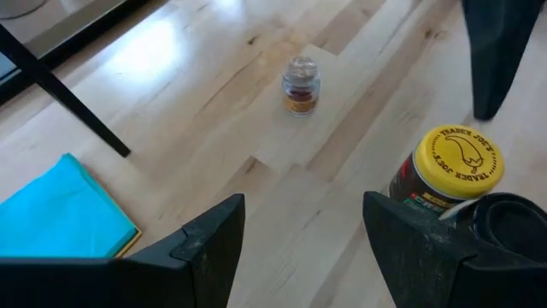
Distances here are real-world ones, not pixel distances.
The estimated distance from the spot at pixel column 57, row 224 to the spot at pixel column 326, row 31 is 393 mm.
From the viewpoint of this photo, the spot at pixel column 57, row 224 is 265 mm away.
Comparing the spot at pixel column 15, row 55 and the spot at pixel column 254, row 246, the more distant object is the spot at pixel column 254, row 246.
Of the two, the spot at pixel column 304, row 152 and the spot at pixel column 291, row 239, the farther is the spot at pixel column 304, row 152.
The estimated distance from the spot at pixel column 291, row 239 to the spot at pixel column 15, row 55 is 252 mm.
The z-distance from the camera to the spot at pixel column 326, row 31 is 390 mm.
